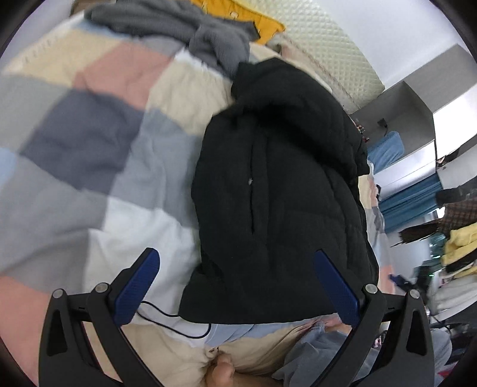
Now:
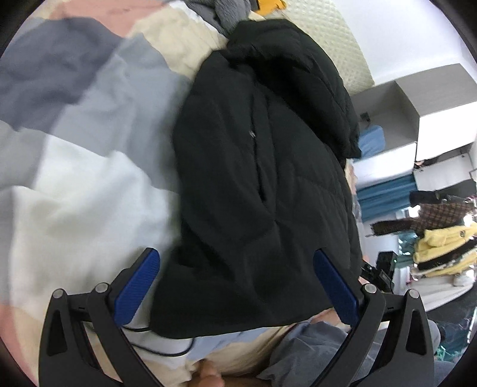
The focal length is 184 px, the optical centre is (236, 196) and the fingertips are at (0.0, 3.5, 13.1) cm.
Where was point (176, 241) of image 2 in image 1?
[199, 261]
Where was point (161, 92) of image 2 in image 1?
[180, 155]
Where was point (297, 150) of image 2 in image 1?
[291, 185]
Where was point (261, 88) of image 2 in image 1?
[262, 131]
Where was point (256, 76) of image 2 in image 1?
[257, 122]
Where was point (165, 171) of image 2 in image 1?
[190, 215]
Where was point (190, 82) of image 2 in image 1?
[201, 141]
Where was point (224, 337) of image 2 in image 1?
[236, 329]
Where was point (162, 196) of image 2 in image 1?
[188, 232]
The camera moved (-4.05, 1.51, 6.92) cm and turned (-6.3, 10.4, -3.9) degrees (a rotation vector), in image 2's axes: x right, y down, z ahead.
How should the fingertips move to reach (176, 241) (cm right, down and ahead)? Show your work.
Same point in image 1: (199, 261)
Lens distortion: too large to triangulate
Depth by eye ≈ 12.8 cm
Right of the camera ≈ -4.4 cm
Down from the camera ≈ 3.4 cm
From the fingertips = (right, down, depth) − fingertips = (-4.4, 3.4, 12.8) − (0.0, 3.5, 13.1) = (-4.4, -0.1, -0.3) cm
Would the fingertips close on that exact spot? maybe
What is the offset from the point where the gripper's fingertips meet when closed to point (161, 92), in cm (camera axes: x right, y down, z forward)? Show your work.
Same point in image 1: (180, 155)
Lens distortion: too large to triangulate
Depth by eye ≈ 14.9 cm
Right of the camera ≈ -7.4 cm
Down from the camera ≈ -10.3 cm
From the fingertips = (right, down, depth) − fingertips = (-7.4, -10.3, 14.9) − (0.0, 3.5, 13.1) = (-7.4, -13.8, 1.8) cm
Would the fingertips close on that exact spot? no
